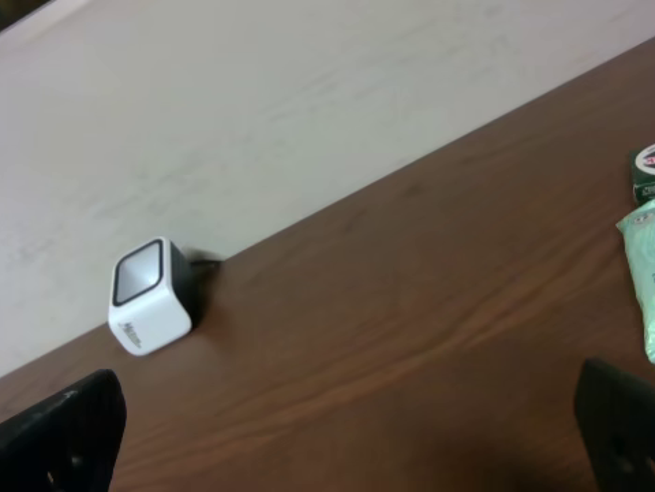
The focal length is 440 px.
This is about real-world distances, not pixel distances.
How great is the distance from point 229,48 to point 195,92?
6.7 cm

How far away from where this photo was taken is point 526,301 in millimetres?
321

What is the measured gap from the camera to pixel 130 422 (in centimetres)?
43.8

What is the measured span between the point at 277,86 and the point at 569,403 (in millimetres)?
464

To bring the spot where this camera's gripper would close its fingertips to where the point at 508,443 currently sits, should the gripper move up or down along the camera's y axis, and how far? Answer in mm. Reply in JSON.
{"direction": "down", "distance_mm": 77}

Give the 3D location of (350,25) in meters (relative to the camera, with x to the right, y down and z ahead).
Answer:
(0.027, -0.266, 0.530)

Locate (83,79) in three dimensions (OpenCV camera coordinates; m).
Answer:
(-0.287, -0.196, 0.527)

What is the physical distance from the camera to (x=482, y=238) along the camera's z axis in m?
0.405

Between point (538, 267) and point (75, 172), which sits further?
point (75, 172)

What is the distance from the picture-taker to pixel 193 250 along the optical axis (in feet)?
2.094

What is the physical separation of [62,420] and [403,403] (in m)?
0.258

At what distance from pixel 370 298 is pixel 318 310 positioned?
0.057 metres

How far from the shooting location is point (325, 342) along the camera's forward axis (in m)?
0.394

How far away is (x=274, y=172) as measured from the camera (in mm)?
599

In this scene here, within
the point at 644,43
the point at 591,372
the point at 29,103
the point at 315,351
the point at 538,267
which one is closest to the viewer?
the point at 591,372

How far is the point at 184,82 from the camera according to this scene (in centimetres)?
53.9

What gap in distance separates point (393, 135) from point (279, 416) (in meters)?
0.394

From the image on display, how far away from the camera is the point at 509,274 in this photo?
352 mm

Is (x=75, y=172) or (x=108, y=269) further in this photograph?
(x=108, y=269)

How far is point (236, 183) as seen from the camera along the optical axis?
600 millimetres

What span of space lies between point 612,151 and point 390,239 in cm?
23.2

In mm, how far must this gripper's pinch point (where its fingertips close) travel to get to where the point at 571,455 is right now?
194

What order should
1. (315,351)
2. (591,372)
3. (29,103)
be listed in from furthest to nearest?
1. (29,103)
2. (315,351)
3. (591,372)

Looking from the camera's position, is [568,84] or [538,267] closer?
[538,267]

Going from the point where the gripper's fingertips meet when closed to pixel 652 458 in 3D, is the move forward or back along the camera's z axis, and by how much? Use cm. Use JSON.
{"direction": "back", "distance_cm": 2.3}

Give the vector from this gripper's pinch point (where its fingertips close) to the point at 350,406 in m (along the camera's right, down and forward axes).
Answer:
(0.014, 0.083, 0.228)

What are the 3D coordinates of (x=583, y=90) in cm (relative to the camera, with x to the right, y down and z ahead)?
(32.3, -19.5, 54.3)
